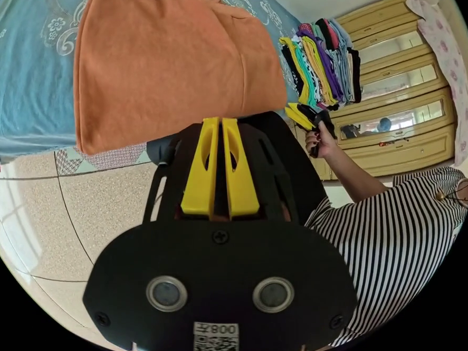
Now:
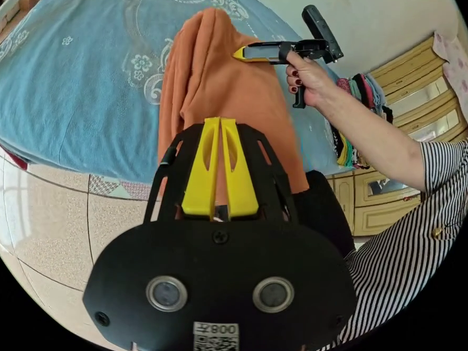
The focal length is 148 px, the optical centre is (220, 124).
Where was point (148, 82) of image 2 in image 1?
[60, 38]
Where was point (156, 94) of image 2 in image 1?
[66, 46]
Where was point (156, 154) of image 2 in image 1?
[65, 99]
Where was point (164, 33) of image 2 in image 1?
out of view
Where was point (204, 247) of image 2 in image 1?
on the gripper
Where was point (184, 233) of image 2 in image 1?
on the gripper
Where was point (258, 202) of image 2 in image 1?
on the gripper
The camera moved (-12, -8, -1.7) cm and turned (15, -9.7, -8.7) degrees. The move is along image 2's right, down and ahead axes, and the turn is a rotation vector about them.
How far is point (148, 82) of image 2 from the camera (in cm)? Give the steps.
Match in image 1: (60, 38)
Lens distortion: too large to triangulate
Depth ~ 26.3 cm
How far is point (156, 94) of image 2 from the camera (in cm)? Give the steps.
Match in image 1: (66, 46)
Lens distortion: too large to triangulate
Depth ~ 26.5 cm
